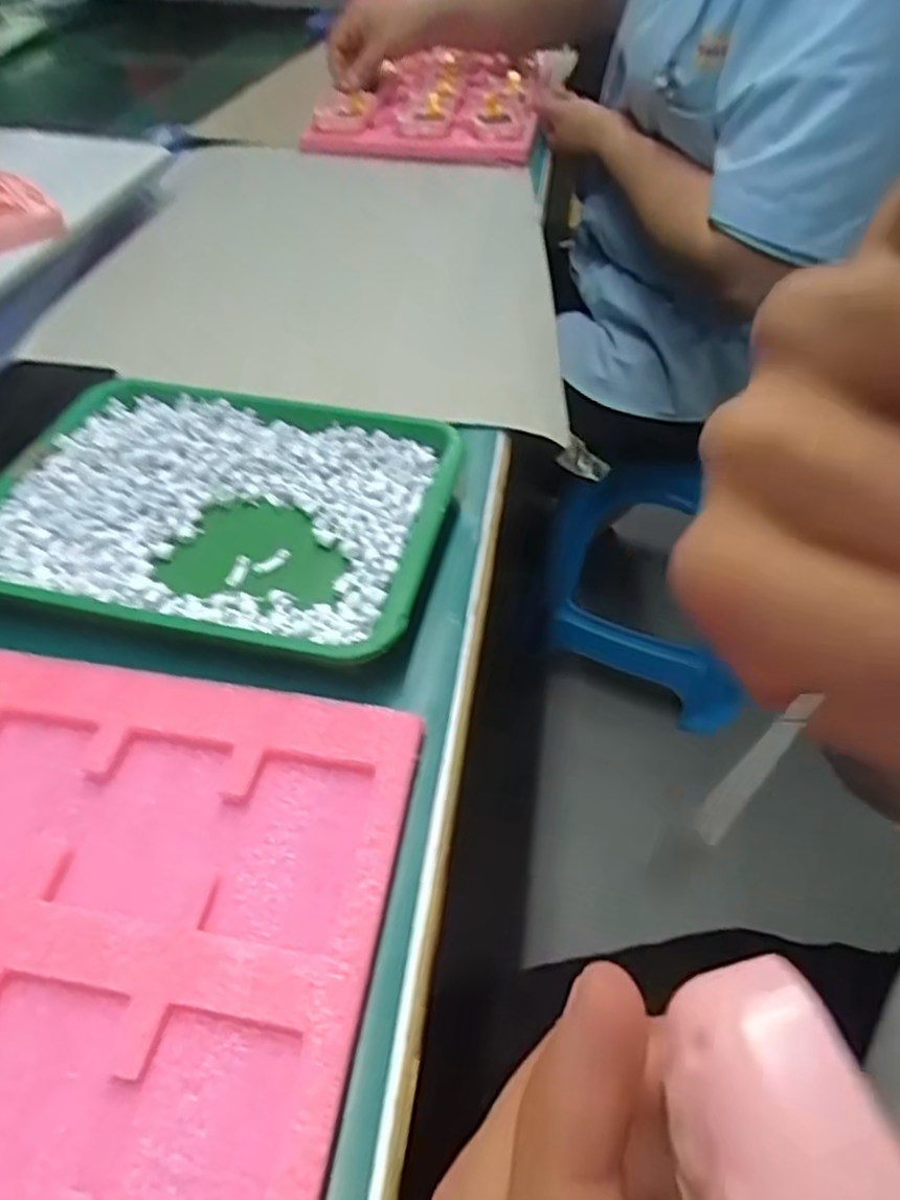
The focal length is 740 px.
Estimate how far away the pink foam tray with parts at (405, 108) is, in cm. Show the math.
Edge pixels: (314, 111), (536, 123)
Actual span ~ 25.3 cm
Apparent span = sqrt((536 - 314)**2 + (123 - 111)**2) = 222 px
Depth = focal length * actual span / apparent span = 740 * 25.3 / 222 = 84.3 cm
